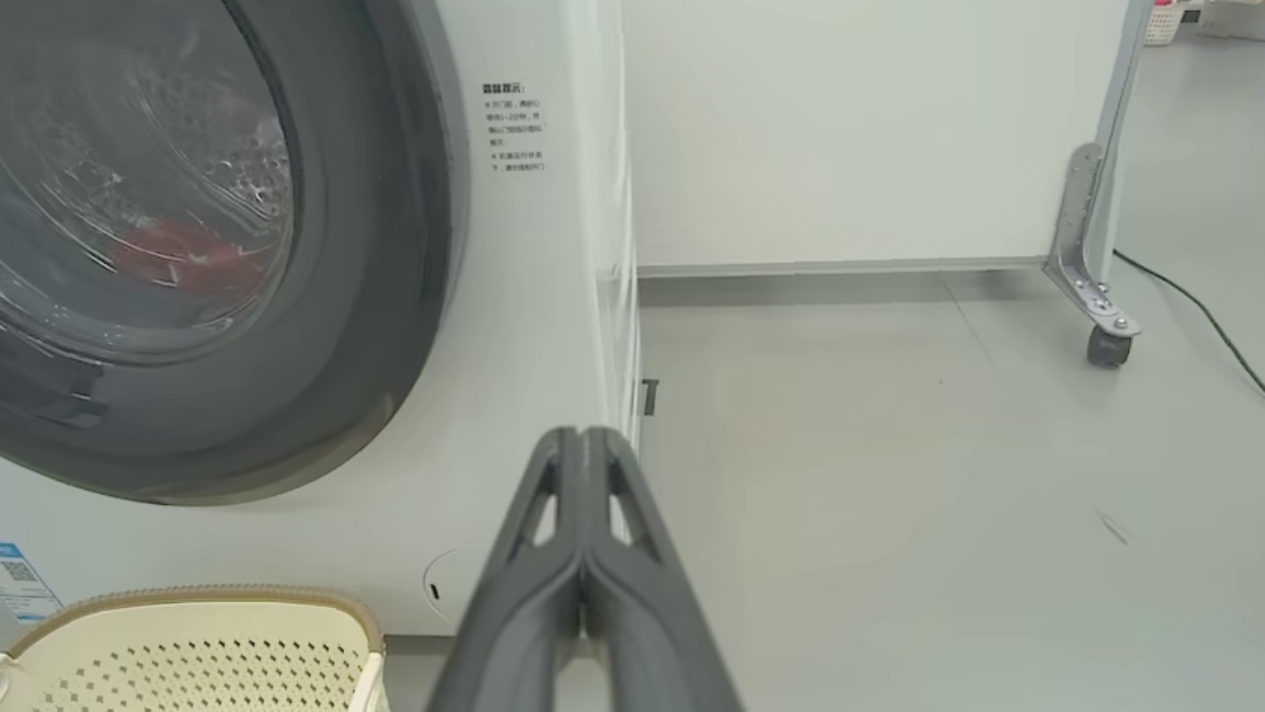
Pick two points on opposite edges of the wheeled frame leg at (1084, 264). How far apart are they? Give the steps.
Physical size ≈ 23.3 cm
Opposite edges: (1066, 175), (1106, 366)
Apparent size = √((1106 − 1066)² + (366 − 175)²) = 195 px
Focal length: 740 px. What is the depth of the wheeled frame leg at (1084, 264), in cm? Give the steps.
Distance from the camera = focal length × physical size ÷ apparent size = 740 × 23.3 ÷ 195 = 88.4 cm
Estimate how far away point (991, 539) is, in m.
0.662
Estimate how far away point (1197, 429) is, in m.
0.750
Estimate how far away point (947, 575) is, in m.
0.635
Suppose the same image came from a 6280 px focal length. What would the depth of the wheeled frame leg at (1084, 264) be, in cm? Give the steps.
Distance from the camera = focal length × physical size ÷ apparent size = 6280 × 23.3 ÷ 195 = 750.4 cm
